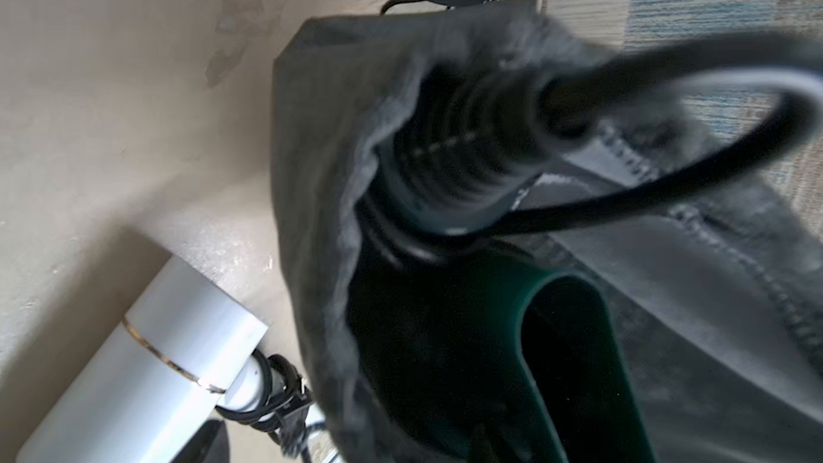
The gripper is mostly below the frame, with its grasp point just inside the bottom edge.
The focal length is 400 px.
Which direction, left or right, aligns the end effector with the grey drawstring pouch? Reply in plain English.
Right!
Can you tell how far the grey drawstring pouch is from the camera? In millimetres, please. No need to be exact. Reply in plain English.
The grey drawstring pouch sits about 91mm away.
